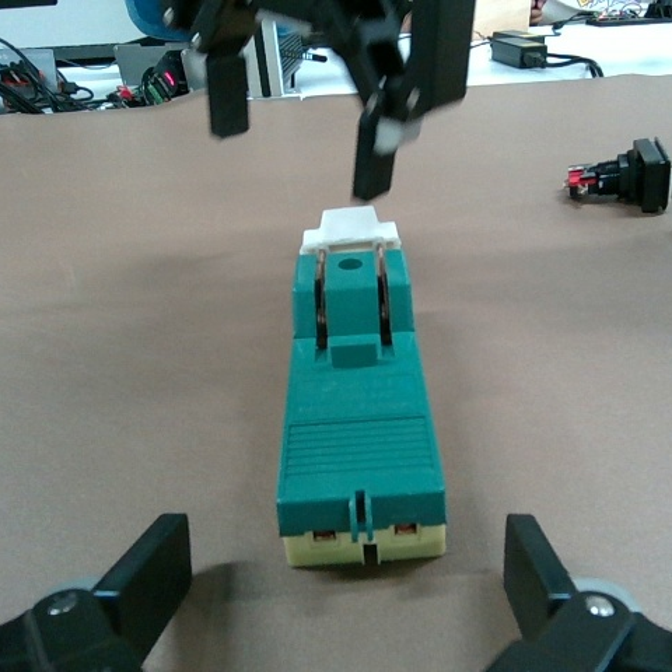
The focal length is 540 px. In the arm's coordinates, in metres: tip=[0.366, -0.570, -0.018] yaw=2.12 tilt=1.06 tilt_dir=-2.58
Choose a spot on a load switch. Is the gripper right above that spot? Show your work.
Load switch: at (357, 422)
Spot straight below the gripper: (348, 547)
Gap right in the image ≈ 0.005 m
Gap up in the image ≈ 0.014 m
Image right, in the arm's axes = (cos(yaw), sin(yaw)) = (cos(2.12), sin(2.12)) = (-0.522, 0.853)
Image up, in the arm's axes = (-sin(yaw), cos(yaw)) = (-0.853, -0.522)
Move = gap right × image right + gap up × image up = 0.005 × (-0.522, 0.853) + 0.014 × (-0.853, -0.522) = (-0.015, -0.003) m
New position = tip + move = (0.366, -0.570) + (-0.015, -0.003) = (0.351, -0.573) m
Length of the move = √((-0.015)² + (-0.003)²) = 0.015 m
Lined up (within 0.02 m)? 0.015 < 0.02, so yes
